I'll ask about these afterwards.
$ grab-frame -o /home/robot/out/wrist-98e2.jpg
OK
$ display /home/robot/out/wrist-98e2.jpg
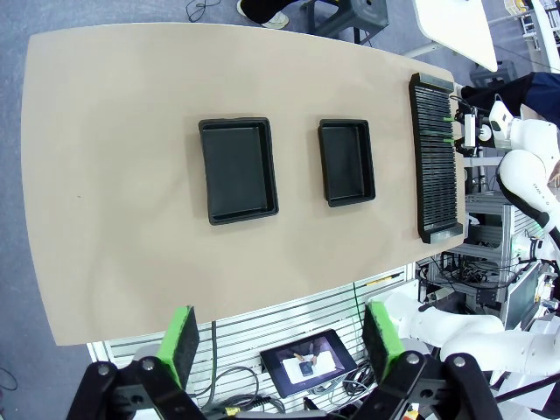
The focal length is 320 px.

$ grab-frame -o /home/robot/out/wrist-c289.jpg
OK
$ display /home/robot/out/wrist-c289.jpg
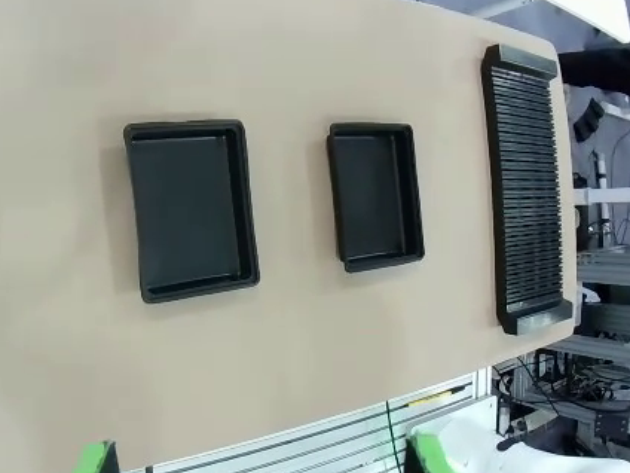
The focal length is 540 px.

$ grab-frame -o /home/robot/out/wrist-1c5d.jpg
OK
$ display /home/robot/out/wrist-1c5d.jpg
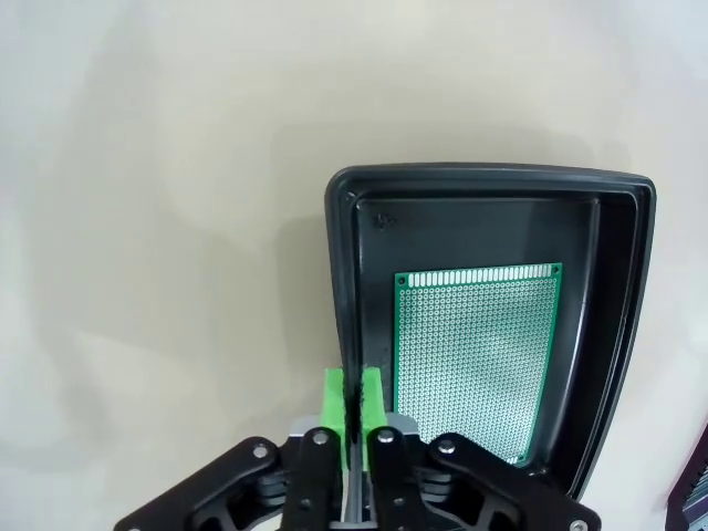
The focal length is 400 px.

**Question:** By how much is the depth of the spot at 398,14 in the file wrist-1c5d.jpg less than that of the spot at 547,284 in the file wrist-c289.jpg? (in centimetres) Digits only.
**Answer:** 79

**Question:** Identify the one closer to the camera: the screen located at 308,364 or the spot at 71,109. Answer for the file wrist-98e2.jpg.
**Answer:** spot at 71,109

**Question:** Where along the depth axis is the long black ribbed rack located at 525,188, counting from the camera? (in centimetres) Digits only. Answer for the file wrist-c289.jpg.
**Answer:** 88

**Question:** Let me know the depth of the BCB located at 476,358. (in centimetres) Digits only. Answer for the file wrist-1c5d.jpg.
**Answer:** 18

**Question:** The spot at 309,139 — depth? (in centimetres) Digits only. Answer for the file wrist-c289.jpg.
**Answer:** 68

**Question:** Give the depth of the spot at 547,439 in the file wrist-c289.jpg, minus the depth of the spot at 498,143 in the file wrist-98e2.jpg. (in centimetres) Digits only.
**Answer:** 180

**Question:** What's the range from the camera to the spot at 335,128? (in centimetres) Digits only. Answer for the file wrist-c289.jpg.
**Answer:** 67

